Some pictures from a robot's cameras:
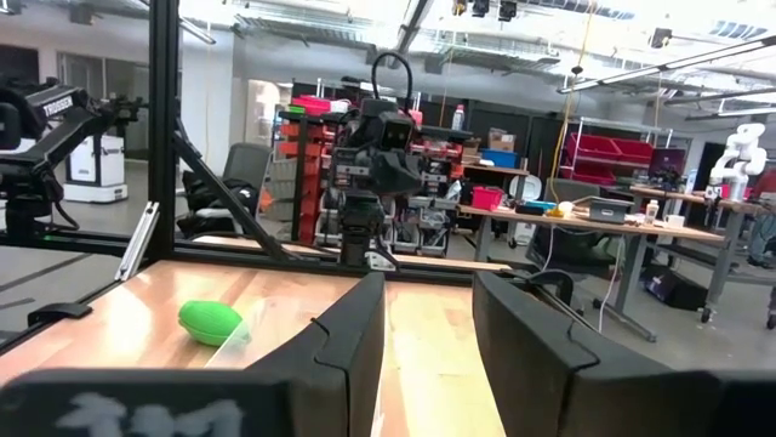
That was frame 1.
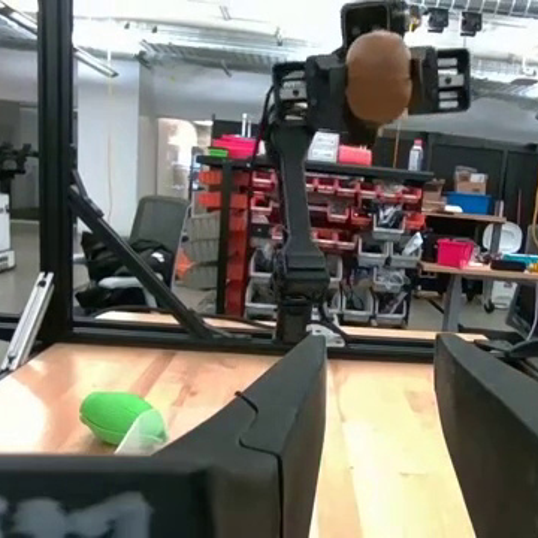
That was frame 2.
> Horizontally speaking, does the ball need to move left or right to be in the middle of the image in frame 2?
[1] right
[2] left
2
